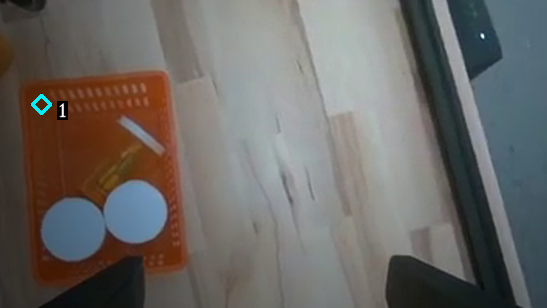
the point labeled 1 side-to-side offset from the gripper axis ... Left 15.0 centimetres
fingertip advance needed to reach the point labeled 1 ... 29.7 centimetres
